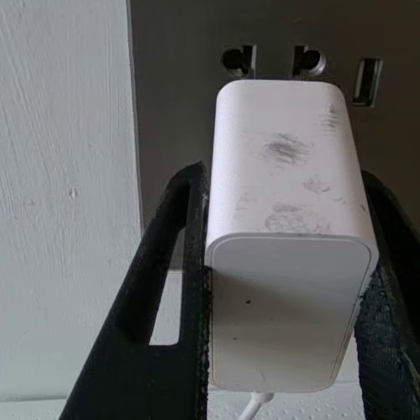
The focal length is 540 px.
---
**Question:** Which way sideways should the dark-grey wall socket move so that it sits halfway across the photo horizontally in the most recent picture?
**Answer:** Left

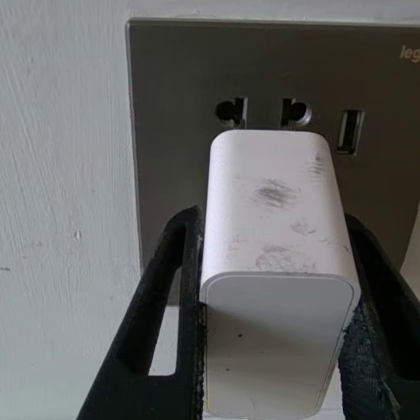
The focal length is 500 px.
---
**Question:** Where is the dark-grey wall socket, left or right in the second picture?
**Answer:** Right

